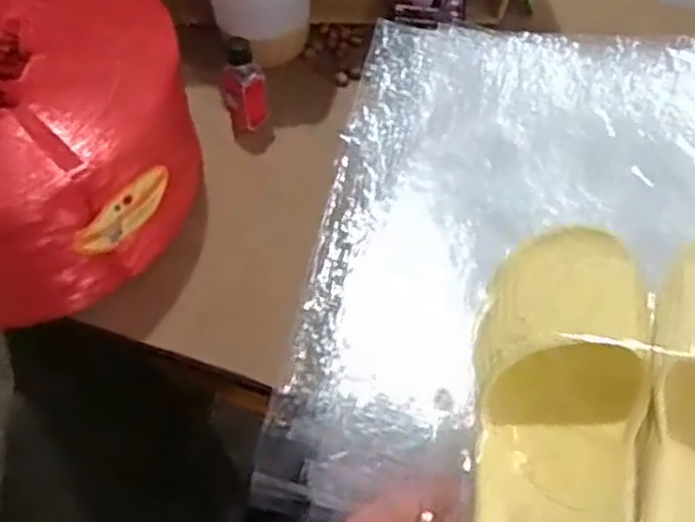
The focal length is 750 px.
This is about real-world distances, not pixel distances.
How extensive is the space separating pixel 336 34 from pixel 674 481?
0.506 meters

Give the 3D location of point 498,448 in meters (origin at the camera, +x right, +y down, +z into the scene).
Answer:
(0.088, 0.104, 0.436)

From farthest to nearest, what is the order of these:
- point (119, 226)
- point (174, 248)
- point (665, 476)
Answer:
point (174, 248), point (119, 226), point (665, 476)

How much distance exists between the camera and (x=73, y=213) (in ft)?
1.606

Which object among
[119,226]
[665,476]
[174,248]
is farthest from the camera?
[174,248]

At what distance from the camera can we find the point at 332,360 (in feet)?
1.659

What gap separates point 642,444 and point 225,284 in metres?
0.323

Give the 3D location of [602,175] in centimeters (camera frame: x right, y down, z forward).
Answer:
(20.5, -6.8, 57.9)

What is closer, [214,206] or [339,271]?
[339,271]

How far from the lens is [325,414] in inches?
19.42

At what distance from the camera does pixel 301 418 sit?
0.493 m

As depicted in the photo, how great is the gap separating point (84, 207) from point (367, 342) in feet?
0.645

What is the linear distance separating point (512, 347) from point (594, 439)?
0.069m

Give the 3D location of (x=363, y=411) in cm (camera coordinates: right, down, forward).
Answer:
(1.3, 9.1, 49.1)

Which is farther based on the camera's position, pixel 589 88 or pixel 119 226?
pixel 589 88

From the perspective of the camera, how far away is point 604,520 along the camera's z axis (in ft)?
1.324

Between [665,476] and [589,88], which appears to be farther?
[589,88]

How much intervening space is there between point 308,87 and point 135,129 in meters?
0.216

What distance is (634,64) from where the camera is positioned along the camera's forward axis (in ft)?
2.100

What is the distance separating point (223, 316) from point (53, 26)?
9.21 inches

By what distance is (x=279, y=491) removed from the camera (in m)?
0.486

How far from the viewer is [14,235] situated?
0.487 metres

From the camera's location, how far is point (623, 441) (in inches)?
16.44
